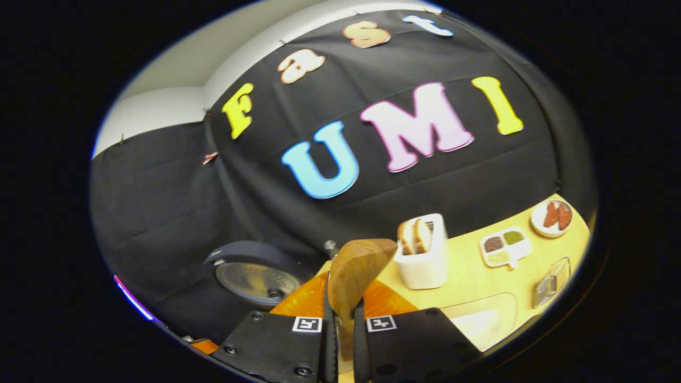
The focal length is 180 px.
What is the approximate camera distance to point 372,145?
612 millimetres

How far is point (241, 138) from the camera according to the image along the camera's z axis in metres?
0.793

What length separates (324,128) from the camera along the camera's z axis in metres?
0.645

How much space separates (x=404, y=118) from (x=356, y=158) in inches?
10.12

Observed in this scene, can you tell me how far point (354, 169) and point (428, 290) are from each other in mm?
555

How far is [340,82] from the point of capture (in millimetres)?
556

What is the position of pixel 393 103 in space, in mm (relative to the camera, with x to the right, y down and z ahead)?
(194, -388, 530)

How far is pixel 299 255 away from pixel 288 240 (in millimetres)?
114

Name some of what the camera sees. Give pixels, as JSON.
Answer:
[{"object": "cooker small dishes", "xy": [551, 217]}, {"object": "clear container", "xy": [481, 319]}]

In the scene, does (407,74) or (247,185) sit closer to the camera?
(407,74)

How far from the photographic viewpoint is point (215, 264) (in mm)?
223

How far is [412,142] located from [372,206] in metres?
0.330

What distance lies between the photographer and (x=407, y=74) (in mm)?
464

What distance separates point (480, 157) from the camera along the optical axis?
0.478m

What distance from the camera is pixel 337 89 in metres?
0.570

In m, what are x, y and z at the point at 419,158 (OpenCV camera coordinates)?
(0.289, -0.154, 0.571)

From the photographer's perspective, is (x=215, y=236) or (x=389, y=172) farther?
(x=215, y=236)

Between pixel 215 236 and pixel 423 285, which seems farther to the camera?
pixel 215 236
